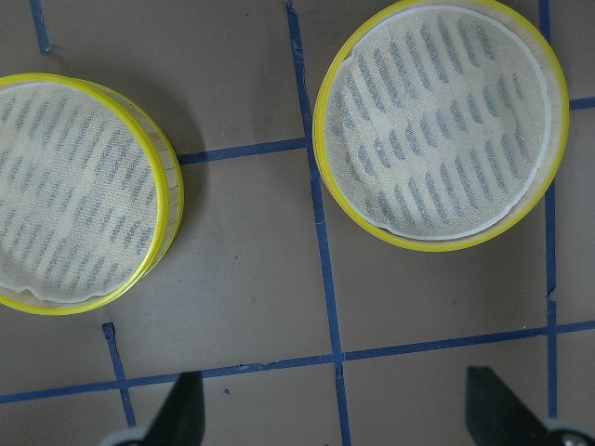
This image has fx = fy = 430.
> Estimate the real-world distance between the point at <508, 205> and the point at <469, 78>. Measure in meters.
0.125 metres
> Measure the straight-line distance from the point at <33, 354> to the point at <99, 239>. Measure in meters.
0.178 metres
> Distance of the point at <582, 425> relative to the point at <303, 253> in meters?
0.383 metres
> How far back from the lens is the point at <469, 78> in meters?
0.399 metres
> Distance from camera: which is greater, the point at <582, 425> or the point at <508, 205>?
the point at <582, 425>
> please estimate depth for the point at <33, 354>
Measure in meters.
0.484 metres
